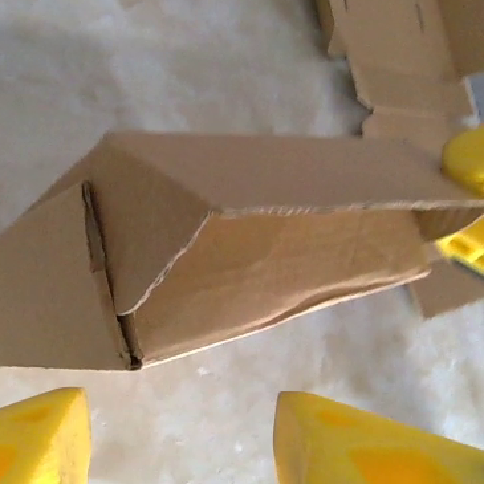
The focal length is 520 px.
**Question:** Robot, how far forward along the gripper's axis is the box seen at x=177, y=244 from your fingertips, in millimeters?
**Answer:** 33 millimeters.

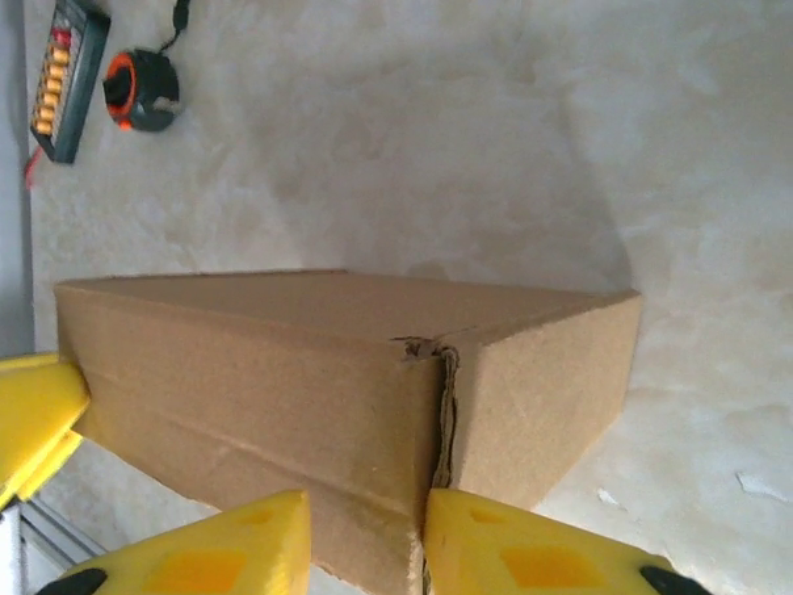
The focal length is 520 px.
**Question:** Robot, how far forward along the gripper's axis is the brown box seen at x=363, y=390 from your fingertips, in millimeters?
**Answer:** 8 millimeters.

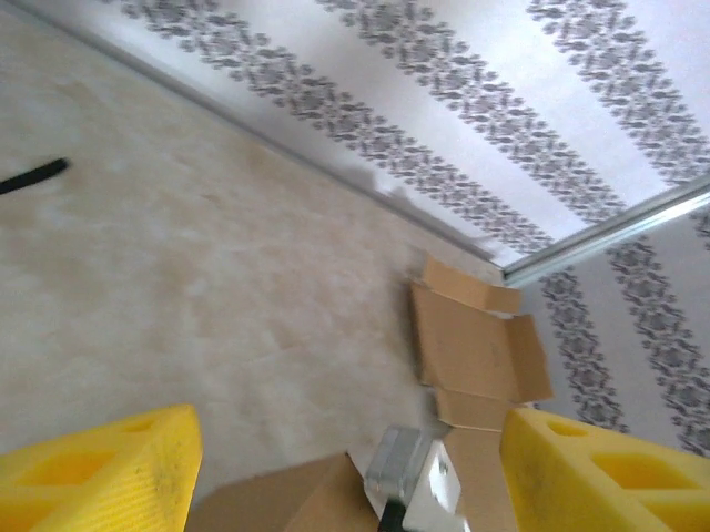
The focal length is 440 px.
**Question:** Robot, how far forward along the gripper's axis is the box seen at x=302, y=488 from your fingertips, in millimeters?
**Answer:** 106 millimeters.

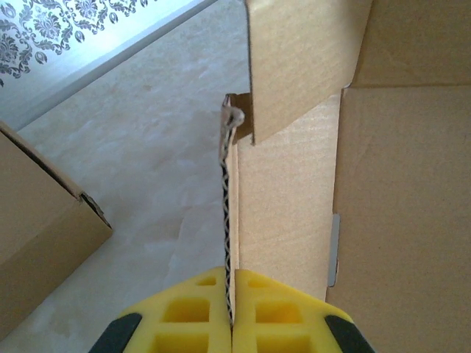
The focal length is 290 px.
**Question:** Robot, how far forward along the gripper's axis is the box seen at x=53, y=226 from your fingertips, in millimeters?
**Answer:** 87 millimeters.

